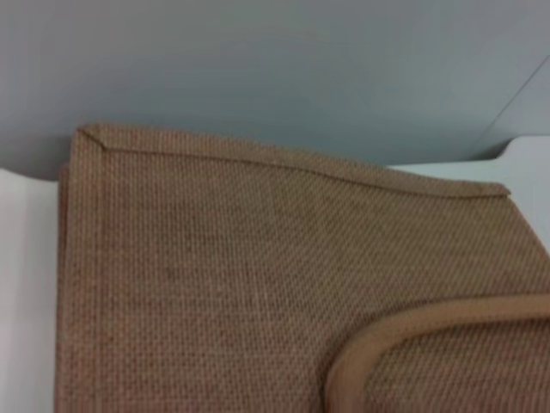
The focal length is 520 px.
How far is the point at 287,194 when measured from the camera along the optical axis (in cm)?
26.2

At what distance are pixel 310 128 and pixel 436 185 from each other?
0.260 ft

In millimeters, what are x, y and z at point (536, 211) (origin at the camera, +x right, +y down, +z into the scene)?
(162, 1, 320)

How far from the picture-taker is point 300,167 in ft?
0.884

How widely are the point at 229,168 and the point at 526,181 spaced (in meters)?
0.196

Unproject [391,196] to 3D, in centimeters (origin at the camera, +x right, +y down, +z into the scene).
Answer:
(6.7, -0.7, 28.6)

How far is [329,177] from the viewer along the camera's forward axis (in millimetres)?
276

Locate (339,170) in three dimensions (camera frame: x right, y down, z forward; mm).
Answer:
(38, -20, 279)

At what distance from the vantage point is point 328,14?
0.245m

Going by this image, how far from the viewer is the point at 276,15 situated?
240 millimetres

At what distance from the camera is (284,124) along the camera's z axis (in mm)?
294

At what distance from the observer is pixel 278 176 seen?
0.264 metres

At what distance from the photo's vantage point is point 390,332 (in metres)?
0.235

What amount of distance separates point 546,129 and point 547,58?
6.7 cm

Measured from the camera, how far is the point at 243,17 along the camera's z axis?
0.776 ft
